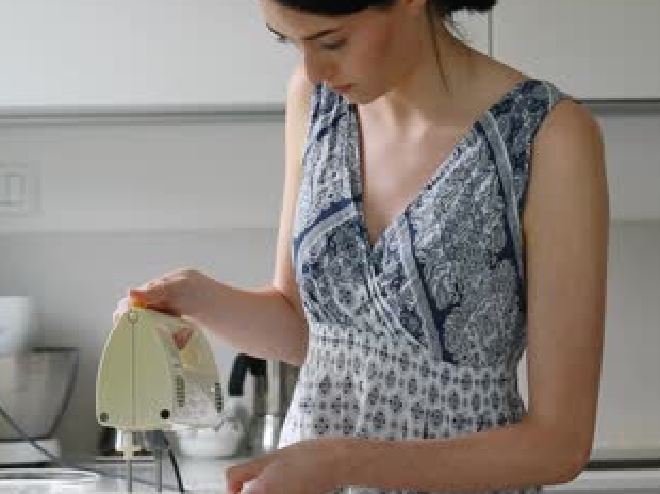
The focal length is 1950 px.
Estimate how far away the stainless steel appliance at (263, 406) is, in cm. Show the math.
Edge pixels: (253, 356), (253, 454)
Actual span ≈ 16.2 cm
Span in pixels = 454 − 356 = 98 px
Depth = focal length × actual span / span in pixels = 1950 × 16.2 / 98 = 322.3 cm
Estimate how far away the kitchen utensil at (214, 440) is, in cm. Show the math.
Edge pixels: (179, 450), (244, 432)
Actual span ≈ 11.2 cm
Span in pixels = √((244 − 179)² + (450 − 432)²) = 67 px
Depth = focal length × actual span / span in pixels = 1950 × 11.2 / 67 = 326.0 cm
